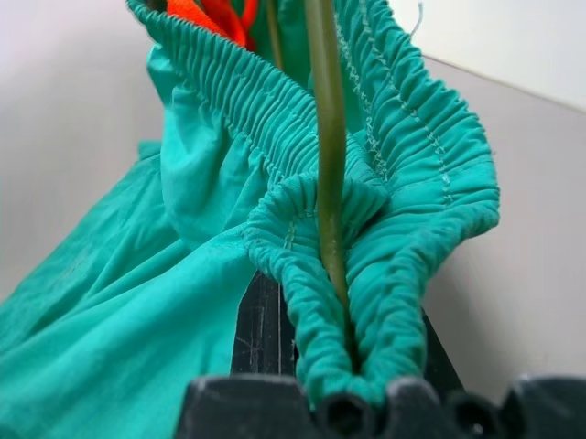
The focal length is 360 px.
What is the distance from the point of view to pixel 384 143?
88 millimetres

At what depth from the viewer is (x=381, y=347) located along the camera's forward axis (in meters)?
0.067

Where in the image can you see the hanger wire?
[328,183]

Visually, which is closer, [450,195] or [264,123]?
[450,195]

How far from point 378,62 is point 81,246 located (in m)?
0.196

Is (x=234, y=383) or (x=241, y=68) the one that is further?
(x=241, y=68)

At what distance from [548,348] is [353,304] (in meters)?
0.180

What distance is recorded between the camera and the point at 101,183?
0.278 metres

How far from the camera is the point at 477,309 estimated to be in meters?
0.202

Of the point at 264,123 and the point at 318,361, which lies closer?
the point at 318,361

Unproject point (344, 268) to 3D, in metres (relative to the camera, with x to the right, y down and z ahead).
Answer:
(0.010, 0.009, 0.068)

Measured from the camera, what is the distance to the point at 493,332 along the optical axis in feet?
0.640

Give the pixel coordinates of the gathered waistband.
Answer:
(402, 228)

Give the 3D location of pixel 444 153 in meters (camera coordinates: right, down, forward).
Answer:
(0.033, -0.014, 0.078)

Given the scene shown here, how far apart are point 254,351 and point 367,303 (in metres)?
0.023

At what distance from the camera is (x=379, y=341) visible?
0.067 metres

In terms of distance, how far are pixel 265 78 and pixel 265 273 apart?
0.078 m

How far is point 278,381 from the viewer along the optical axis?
0.044 m

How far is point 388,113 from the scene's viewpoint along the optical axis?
8.7 centimetres
